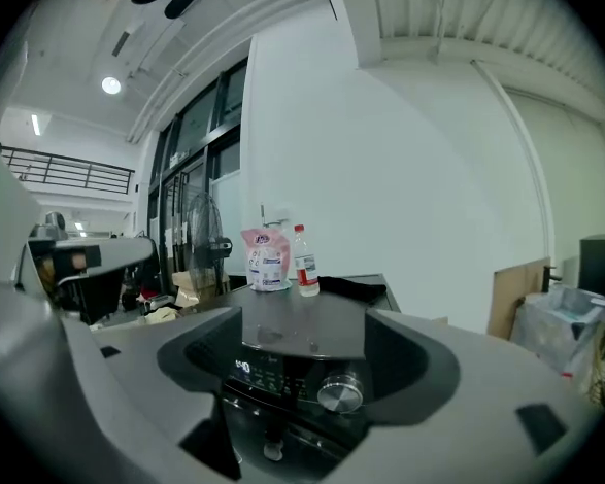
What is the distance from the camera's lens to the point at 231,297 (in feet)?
1.701

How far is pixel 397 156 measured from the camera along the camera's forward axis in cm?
76.4

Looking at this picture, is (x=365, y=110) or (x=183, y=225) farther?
(x=183, y=225)

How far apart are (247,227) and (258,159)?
569 mm

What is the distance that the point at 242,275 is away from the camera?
1635 mm

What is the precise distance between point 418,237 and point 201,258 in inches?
55.79

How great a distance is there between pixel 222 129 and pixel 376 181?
2.187 metres

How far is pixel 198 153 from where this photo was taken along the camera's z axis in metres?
1.991

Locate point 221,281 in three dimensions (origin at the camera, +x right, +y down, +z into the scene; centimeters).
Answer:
(-61.0, 30.2, 107.3)

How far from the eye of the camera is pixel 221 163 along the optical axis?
1916mm

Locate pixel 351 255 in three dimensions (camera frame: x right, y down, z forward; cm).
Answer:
(29.3, 8.4, 89.5)

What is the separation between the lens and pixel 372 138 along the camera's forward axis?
81.1 centimetres

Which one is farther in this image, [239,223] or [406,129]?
[239,223]

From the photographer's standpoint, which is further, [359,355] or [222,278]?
[222,278]

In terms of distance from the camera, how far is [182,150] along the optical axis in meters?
2.302

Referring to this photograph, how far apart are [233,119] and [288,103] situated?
1117 millimetres

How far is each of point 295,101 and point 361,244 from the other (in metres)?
1.250

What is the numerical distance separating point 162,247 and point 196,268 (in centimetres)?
228.9

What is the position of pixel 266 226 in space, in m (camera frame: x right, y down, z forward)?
(-0.257, -0.113, 1.082)

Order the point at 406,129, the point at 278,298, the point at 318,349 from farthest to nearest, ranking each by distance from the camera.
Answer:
the point at 406,129 > the point at 278,298 > the point at 318,349

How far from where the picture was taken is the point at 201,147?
190.7cm

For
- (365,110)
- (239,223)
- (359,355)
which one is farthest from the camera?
(239,223)

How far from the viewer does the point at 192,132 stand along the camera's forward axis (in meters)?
2.214
